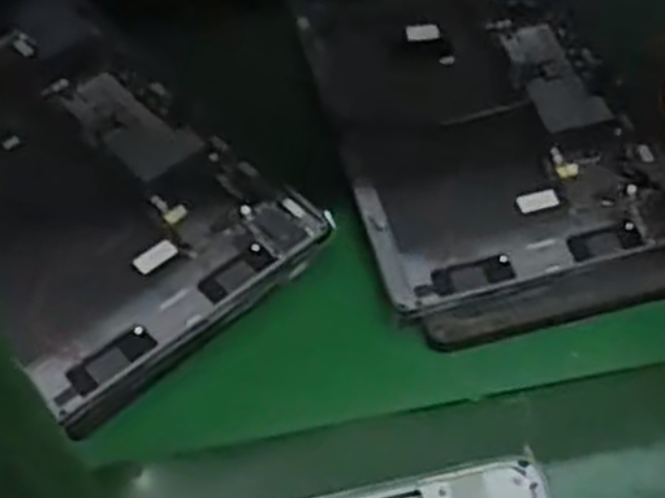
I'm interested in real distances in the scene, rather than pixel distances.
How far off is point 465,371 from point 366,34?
0.756ft

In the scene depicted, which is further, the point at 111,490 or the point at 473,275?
the point at 473,275

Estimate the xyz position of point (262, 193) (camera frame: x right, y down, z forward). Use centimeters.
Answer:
(-3.5, -2.9, 50.2)

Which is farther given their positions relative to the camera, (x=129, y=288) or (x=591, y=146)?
(x=591, y=146)

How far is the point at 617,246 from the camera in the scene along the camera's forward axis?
0.48 meters

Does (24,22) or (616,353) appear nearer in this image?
(616,353)

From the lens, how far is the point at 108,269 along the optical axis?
47.7cm

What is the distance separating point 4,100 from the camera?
55.8cm

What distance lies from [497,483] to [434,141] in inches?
11.23

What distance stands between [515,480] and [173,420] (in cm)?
20.7

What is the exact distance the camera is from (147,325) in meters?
0.46

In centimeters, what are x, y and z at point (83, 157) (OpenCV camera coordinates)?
(-13.0, -4.8, 52.6)

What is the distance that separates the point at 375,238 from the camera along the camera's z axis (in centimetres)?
48.9

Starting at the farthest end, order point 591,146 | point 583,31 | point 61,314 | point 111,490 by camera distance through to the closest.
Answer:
point 583,31
point 591,146
point 61,314
point 111,490

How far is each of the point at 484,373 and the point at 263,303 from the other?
0.365 feet

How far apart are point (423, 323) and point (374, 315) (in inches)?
0.96

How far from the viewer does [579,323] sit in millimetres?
463

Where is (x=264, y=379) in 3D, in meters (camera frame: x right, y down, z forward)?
(-0.031, 0.061, 0.453)

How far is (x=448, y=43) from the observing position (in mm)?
572

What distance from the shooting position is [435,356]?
45.3 cm

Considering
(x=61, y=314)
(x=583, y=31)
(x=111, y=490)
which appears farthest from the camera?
(x=583, y=31)

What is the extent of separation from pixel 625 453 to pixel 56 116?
349 millimetres

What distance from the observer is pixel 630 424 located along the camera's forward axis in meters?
0.43
